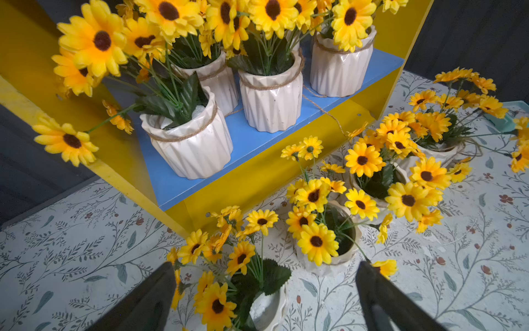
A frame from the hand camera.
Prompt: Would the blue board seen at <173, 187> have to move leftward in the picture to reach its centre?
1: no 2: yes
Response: 1

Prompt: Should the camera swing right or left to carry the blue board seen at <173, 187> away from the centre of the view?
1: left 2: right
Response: 2

